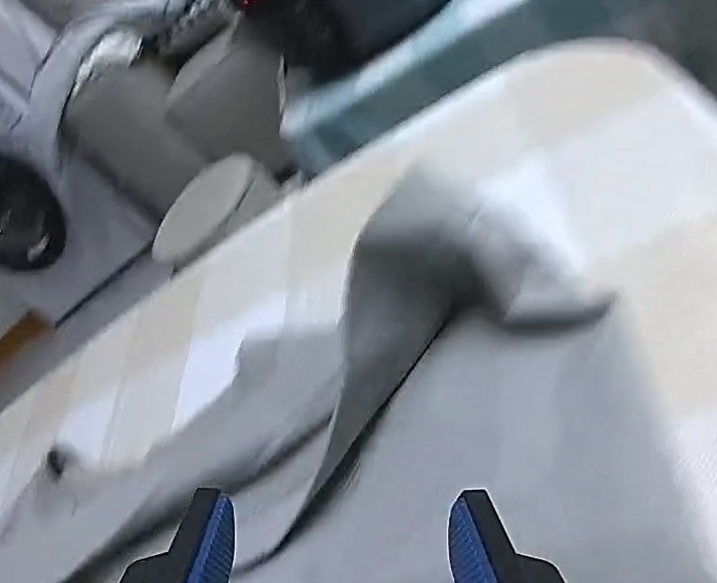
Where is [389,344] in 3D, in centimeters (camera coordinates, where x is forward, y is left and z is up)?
(22.3, -1.1, -1.9)

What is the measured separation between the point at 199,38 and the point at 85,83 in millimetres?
326

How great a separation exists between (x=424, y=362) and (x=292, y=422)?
0.06 m

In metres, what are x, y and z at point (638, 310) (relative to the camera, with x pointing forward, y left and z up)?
(0.194, -0.095, -0.005)

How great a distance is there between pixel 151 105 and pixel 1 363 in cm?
165.1

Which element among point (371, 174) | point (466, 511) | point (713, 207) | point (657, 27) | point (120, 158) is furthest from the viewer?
point (120, 158)

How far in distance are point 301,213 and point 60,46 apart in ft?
4.74

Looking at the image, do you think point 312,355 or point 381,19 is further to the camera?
point 381,19

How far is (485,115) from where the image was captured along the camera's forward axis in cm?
32.6

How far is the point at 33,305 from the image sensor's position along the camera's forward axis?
7.101ft

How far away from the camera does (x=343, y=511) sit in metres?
0.20

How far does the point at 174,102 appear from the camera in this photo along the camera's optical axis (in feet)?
4.80

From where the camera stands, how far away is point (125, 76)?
56.71 inches

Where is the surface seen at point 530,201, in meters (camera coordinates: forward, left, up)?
(0.261, -0.075, 0.040)

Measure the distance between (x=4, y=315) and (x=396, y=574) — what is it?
2.56 m

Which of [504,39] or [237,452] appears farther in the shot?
[504,39]

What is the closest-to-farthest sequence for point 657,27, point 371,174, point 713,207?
point 713,207, point 371,174, point 657,27

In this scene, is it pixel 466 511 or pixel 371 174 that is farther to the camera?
pixel 371 174

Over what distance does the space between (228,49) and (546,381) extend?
4.664 feet

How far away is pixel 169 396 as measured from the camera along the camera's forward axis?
1.129 ft

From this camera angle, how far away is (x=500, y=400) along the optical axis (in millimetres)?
198

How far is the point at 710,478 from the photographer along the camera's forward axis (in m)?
0.14

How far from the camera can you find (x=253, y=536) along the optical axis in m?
0.21
